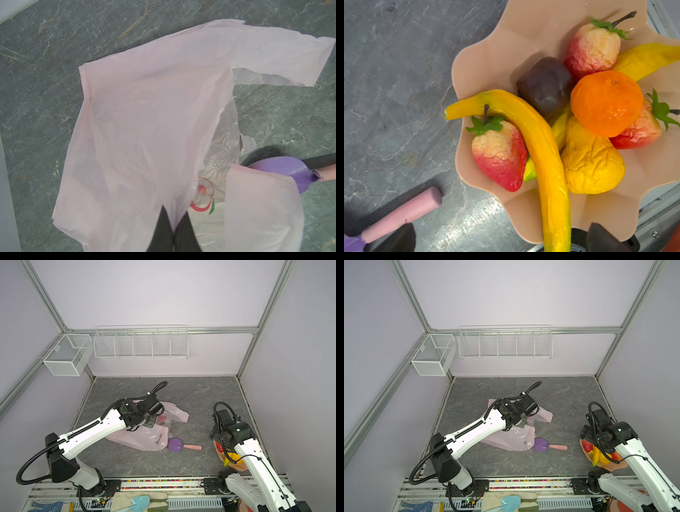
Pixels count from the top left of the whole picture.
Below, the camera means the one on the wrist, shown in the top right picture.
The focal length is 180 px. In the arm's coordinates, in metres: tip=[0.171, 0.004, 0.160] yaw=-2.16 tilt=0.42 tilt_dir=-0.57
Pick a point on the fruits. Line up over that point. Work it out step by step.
Fruits: pixel (605, 103)
Spot straight below the gripper: (501, 182)
Gap right in the image ≈ 0.091 m
Gap up in the image ≈ 0.072 m
Image right, in the arm's axes = (cos(yaw), sin(yaw)) = (cos(-2.16), sin(-2.16)) = (-0.556, -0.831)
Image up, in the arm's axes = (-sin(yaw), cos(yaw)) = (0.831, -0.556)
Move = gap right × image right + gap up × image up = 0.091 × (-0.556, -0.831) + 0.072 × (0.831, -0.556) = (0.009, -0.116) m
New position = tip + move = (0.171, 0.004) + (0.009, -0.116) = (0.180, -0.112) m
Length of the move = √(0.009² + (-0.116)²) = 0.116 m
Already lined up (within 0.02 m)? 0.116 ≥ 0.02, so no
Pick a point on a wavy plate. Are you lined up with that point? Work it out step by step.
Wavy plate: pixel (519, 32)
Spot straight below the gripper: (501, 182)
Gap right in the image ≈ 0.019 m
Gap up in the image ≈ 0.148 m
Image right, in the arm's axes = (cos(yaw), sin(yaw)) = (cos(-2.16), sin(-2.16)) = (-0.556, -0.831)
Image up, in the arm's axes = (-sin(yaw), cos(yaw)) = (0.831, -0.556)
Move = gap right × image right + gap up × image up = 0.019 × (-0.556, -0.831) + 0.148 × (0.831, -0.556) = (0.112, -0.098) m
New position = tip + move = (0.171, 0.004) + (0.112, -0.098) = (0.283, -0.094) m
Length of the move = √(0.112² + (-0.098)²) = 0.149 m
Lined up (within 0.02 m)? 0.149 ≥ 0.02, so no
